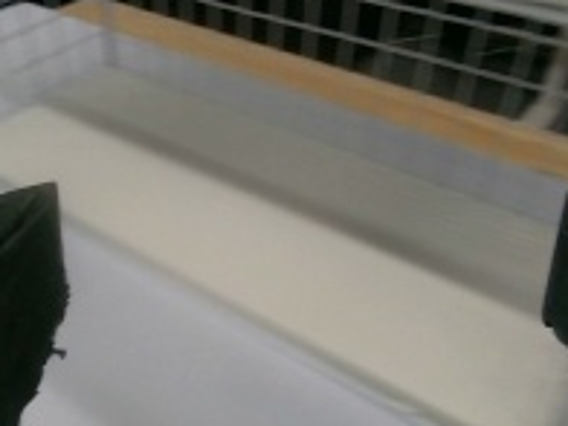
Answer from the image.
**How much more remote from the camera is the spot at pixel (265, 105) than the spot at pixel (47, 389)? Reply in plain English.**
The spot at pixel (265, 105) sits 19.9 centimetres further back.

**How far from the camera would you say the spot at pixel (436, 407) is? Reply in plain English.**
Somewhere near 27.8 centimetres.

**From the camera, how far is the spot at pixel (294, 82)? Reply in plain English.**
Depth: 56.2 centimetres.

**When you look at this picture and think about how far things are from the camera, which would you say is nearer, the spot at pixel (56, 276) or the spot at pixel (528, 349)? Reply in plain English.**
The spot at pixel (56, 276) is the nearer one.

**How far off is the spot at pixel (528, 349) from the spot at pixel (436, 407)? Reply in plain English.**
Best guess: 6.0 centimetres.

